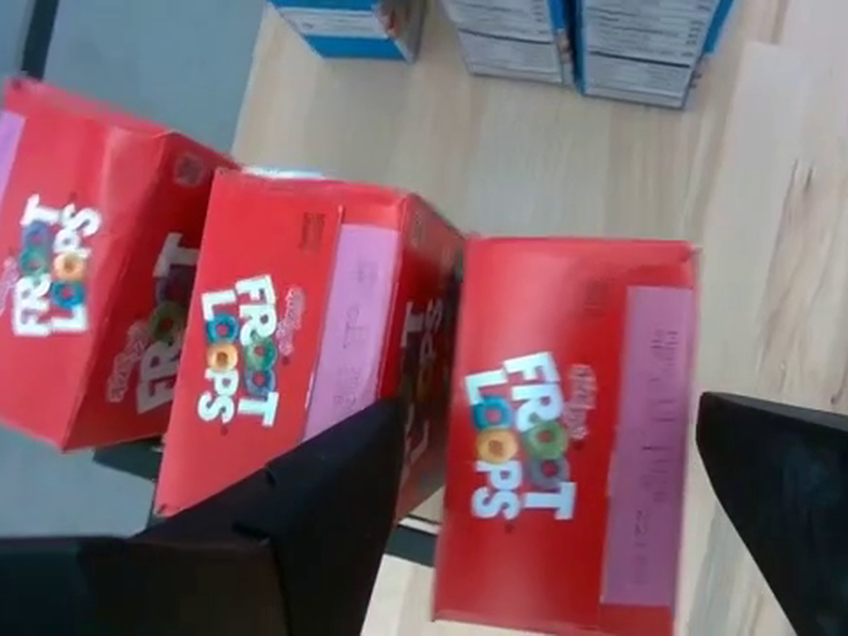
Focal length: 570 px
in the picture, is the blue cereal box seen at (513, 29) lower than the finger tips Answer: no
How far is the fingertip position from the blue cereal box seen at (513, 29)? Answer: 0.142 meters
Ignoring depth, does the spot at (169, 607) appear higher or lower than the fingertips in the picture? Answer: lower
